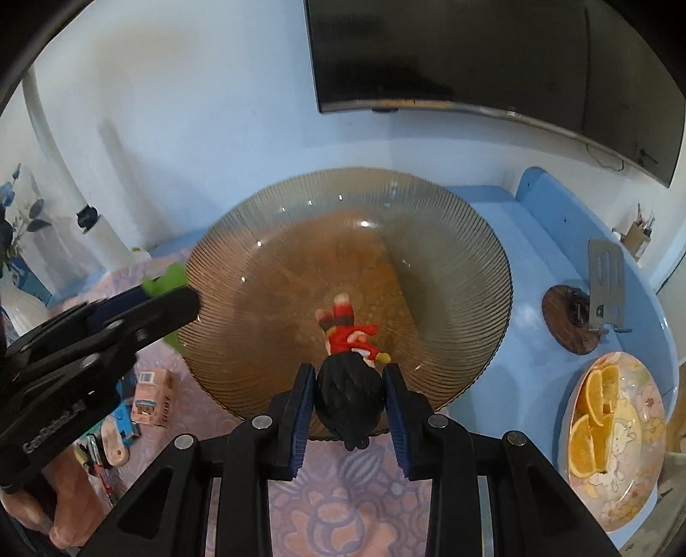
What's the depth to the spot at pixel [488, 161]?

35.7 cm

Farther one, the spot at pixel [452, 109] or the spot at pixel [497, 199]?

the spot at pixel [497, 199]

What depth would a depth sensor at the camera report for the spot at pixel [374, 510]?

14.9 cm

I'd like the distance from the camera to the spot at pixel [321, 335].

23.6 cm

Assess if the spot at pixel [444, 171] is at a larger distance from the camera than the spot at pixel [210, 100]. (Y/N)

Y

Measure the straight-line distance from the spot at pixel [321, 335] to the spot at pixel [497, 199].

37.1 cm

